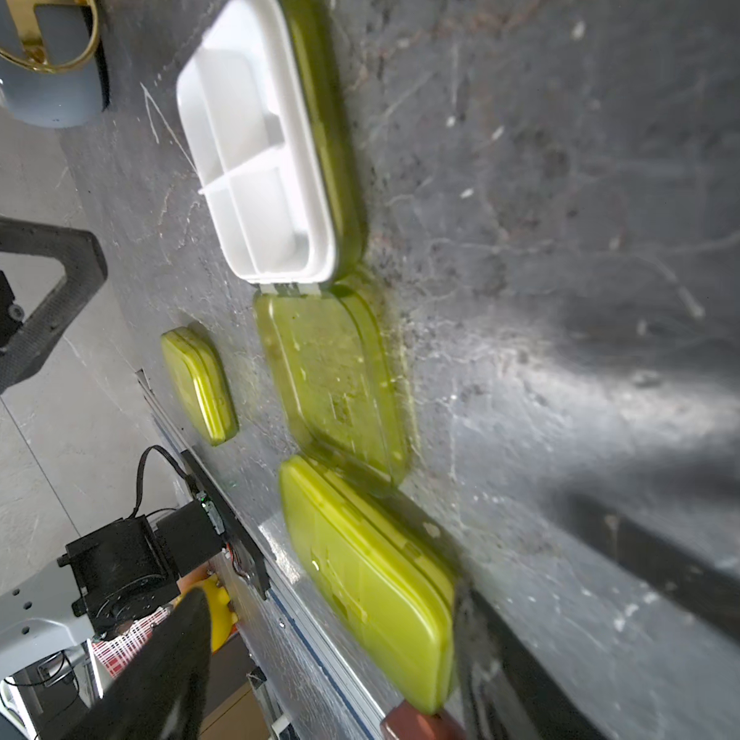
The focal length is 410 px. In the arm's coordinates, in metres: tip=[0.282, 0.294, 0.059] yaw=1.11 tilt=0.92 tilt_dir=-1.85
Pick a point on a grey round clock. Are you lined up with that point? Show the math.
Grey round clock: at (43, 65)
Going straight down, the gripper lands at: (481, 491)
Gap right in the image ≈ -0.251 m
Gap up in the image ≈ 0.094 m
Image right, in the arm's axes = (cos(yaw), sin(yaw)) = (cos(1.11), sin(1.11)) = (0.445, 0.896)
Image up, in the arm's axes = (-sin(yaw), cos(yaw)) = (-0.896, 0.445)
Move = gap right * image right + gap up * image up = -0.251 * (0.445, 0.896) + 0.094 * (-0.896, 0.445) = (-0.196, -0.183) m
New position = tip + move = (0.282, 0.294) + (-0.196, -0.183) = (0.086, 0.111) m
Distance to move = sqrt((-0.196)^2 + (-0.183)^2) = 0.268 m
Lined up (within 0.02 m)? 0.268 >= 0.02, so no
